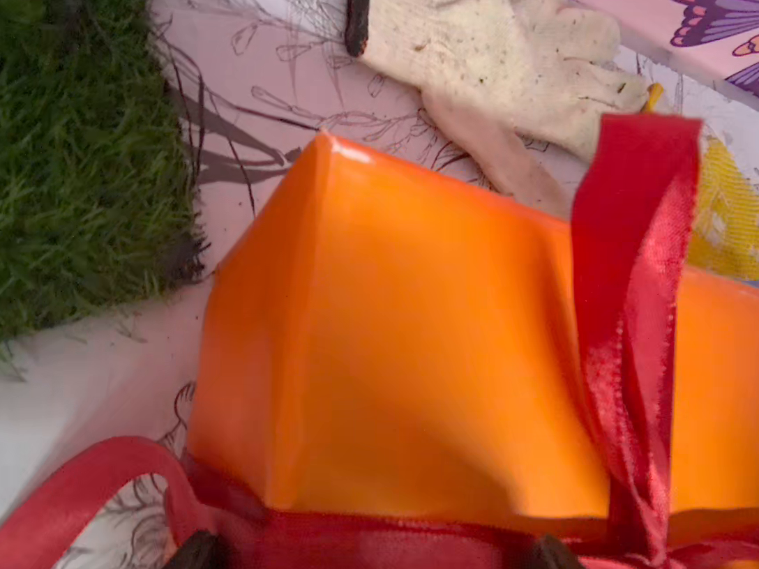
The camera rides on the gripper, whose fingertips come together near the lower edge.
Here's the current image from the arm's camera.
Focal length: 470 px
- The orange gift box at (392,388): how do the jaws need to move on all three axes to get there (centimetres)?
- right by 0.3 cm, up by 3.5 cm, forward by 0.7 cm
